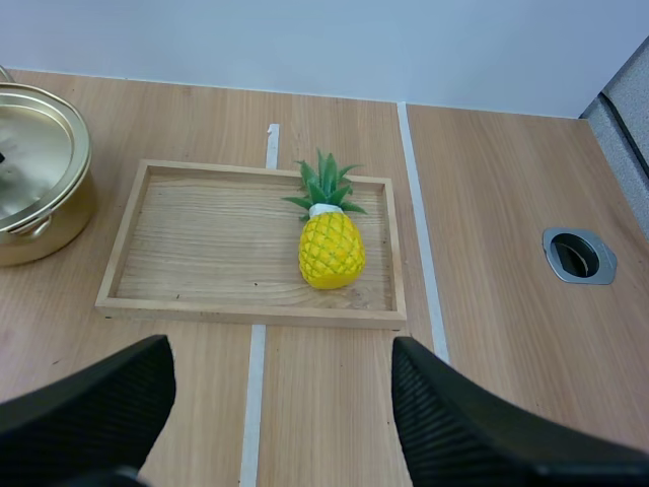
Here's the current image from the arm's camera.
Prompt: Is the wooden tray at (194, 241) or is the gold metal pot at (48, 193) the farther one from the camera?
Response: the wooden tray

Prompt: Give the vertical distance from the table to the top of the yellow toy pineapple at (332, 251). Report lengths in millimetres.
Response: 66 mm

